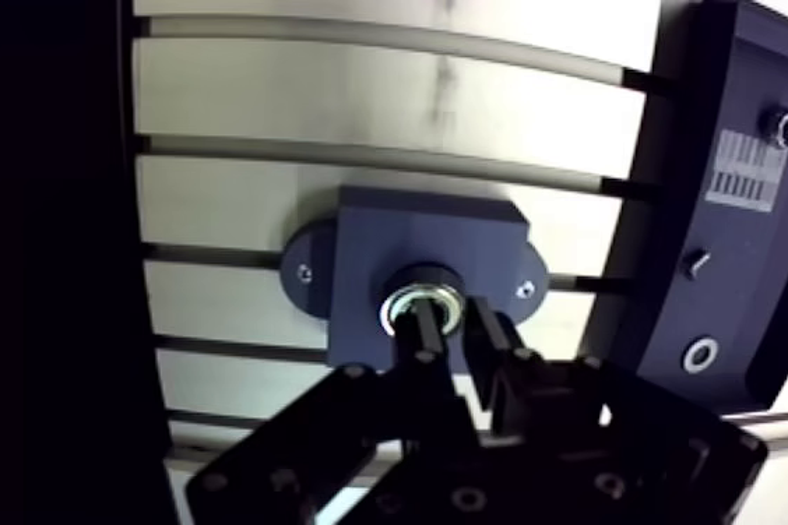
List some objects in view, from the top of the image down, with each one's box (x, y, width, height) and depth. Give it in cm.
metal bolt: [686, 250, 25, 31], 22.3 cm
metal bolt: [682, 337, 38, 37], 25.6 cm

